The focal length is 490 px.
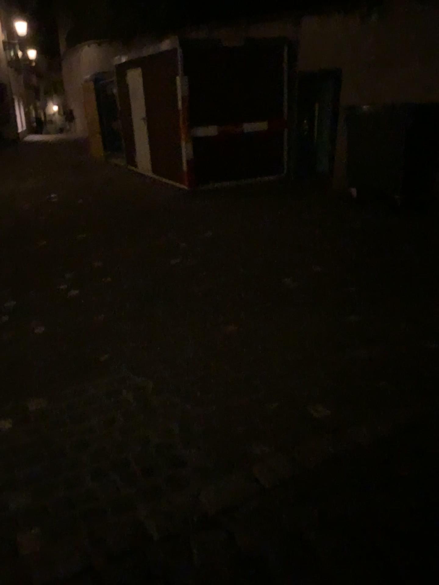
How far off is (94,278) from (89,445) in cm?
266

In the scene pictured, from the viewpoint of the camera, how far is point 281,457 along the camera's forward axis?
2184 millimetres

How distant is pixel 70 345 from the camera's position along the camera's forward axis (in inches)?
132

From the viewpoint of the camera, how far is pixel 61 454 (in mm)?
2244

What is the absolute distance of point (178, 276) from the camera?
463cm

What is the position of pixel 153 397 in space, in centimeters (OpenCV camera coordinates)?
(-36, 61, 267)

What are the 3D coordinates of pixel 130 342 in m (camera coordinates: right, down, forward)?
(-0.60, 0.38, 3.34)

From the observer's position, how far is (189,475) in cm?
209

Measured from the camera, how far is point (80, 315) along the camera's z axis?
3.87 meters

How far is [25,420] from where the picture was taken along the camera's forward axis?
8.20ft

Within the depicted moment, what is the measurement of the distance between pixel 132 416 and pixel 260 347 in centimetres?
100

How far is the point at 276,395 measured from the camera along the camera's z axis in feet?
8.68

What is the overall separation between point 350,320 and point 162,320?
136cm

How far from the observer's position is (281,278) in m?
4.37

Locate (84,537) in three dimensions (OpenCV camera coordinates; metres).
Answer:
(-0.49, 0.92, 1.80)
